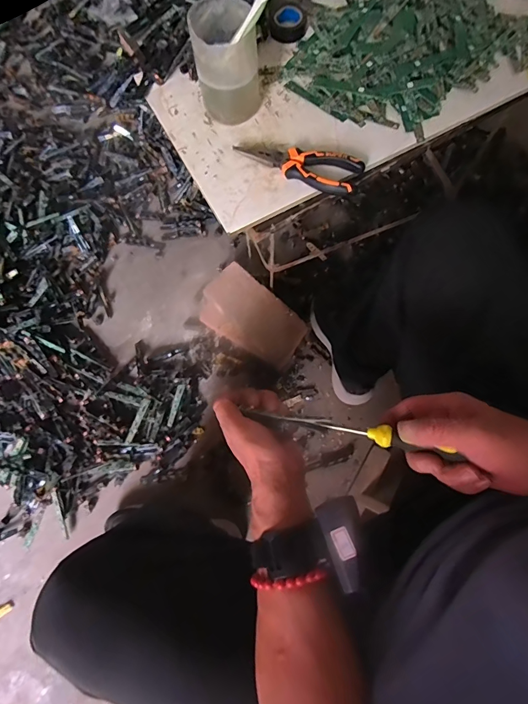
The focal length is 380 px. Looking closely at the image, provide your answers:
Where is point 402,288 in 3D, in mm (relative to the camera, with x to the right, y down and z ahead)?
(172, -79, 477)

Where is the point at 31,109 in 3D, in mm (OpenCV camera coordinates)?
(-626, -651, 1003)

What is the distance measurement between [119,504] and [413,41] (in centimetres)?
88.4

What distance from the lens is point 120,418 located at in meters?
0.78

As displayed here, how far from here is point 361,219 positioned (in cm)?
90.2

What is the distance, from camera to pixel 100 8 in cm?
107.5

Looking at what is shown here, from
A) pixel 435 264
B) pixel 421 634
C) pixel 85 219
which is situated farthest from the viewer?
pixel 85 219

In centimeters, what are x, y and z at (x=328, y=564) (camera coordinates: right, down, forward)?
(5.4, 17.7, 32.1)

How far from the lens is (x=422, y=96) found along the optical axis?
47.7 centimetres

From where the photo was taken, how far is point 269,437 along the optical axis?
369 millimetres

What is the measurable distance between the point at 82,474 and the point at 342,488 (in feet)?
1.69

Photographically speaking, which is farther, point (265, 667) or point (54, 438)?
point (54, 438)

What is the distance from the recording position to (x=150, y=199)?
37.13 inches

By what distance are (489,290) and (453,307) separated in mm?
39

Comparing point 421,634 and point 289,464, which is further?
point 289,464

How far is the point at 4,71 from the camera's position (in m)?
1.02

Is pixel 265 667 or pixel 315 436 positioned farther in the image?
pixel 315 436

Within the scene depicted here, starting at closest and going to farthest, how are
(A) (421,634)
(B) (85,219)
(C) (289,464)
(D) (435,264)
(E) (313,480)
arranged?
(A) (421,634), (C) (289,464), (D) (435,264), (E) (313,480), (B) (85,219)

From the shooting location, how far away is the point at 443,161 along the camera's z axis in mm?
892

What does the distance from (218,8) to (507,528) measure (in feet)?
1.92

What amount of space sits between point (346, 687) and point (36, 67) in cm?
143.1

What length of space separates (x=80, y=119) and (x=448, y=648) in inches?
49.66

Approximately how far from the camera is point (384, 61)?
47.7cm
